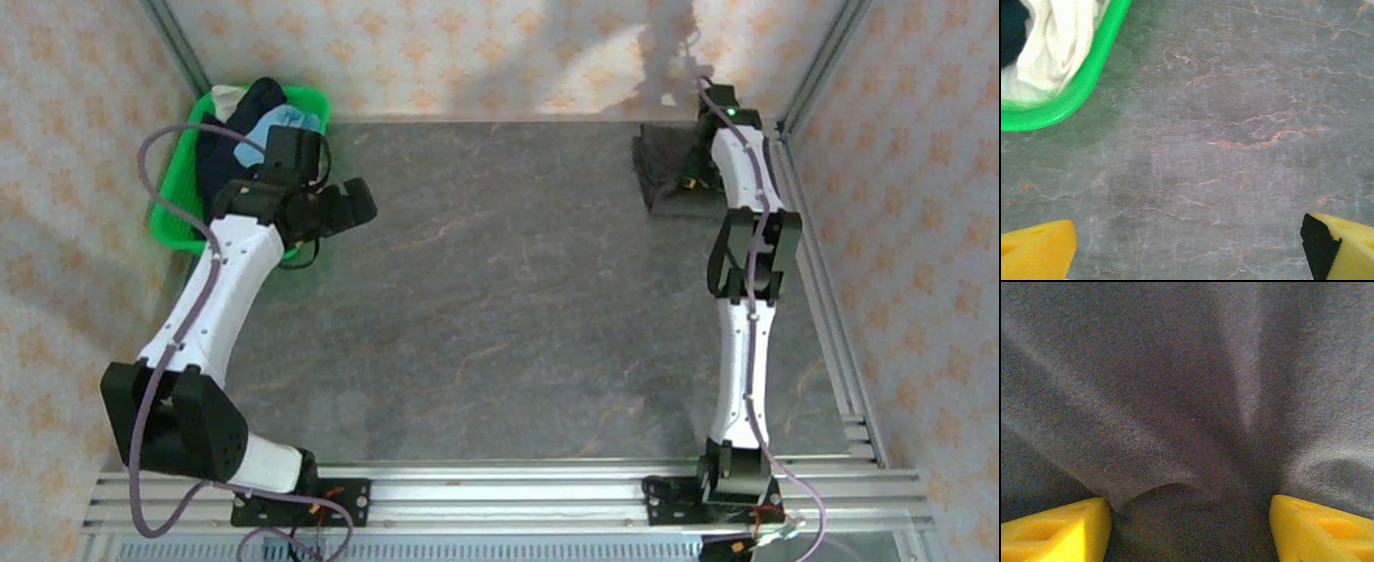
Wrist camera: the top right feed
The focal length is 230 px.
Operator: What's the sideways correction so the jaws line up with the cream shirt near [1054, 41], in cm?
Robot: 10.1 centimetres left
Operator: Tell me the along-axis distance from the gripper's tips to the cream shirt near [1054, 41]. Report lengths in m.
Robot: approx. 0.116 metres
